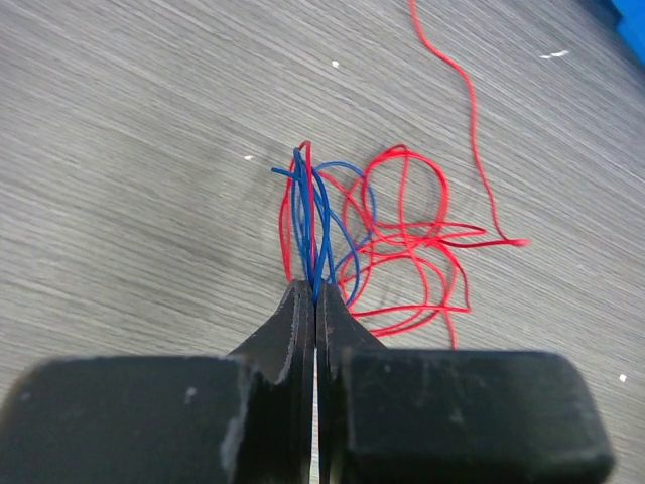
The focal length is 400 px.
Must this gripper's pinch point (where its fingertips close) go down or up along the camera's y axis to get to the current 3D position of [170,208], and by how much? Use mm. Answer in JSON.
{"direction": "up", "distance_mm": 36}

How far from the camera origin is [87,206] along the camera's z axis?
0.611 feet

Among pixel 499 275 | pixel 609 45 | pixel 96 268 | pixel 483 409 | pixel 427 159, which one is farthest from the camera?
pixel 609 45

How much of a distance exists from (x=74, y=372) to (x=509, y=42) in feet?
0.976

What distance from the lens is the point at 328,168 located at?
0.723ft

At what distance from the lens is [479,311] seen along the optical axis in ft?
0.830

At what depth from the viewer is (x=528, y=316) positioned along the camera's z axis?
0.265 metres

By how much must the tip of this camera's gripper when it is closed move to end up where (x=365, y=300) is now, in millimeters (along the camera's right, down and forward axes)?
(28, 15, 80)

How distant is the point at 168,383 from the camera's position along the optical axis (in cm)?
3.3

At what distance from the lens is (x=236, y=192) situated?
0.677ft

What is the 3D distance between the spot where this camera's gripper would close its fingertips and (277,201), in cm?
7.9

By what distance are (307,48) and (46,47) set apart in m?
0.125

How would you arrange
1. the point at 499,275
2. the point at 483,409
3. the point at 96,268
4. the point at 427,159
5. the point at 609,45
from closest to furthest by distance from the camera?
the point at 483,409, the point at 96,268, the point at 427,159, the point at 499,275, the point at 609,45

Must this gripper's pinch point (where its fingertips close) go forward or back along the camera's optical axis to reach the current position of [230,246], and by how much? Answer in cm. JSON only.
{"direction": "forward", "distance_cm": 5.7}

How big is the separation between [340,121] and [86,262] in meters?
0.149

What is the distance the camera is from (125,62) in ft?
0.620

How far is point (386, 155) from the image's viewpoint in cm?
22.9

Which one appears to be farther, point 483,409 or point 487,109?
point 487,109

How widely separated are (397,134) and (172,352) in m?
0.172

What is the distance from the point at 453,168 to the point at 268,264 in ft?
0.419

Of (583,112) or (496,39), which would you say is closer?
(496,39)

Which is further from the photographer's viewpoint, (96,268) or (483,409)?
(96,268)

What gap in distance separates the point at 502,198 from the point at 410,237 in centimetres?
7.2

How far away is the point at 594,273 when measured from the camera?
0.922 feet

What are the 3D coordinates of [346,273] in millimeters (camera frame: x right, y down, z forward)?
(13, 17, 225)

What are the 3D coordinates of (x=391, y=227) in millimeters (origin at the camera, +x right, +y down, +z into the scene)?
(40, -10, 233)

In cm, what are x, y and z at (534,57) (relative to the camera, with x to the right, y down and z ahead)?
(14.0, -12.4, 26.0)
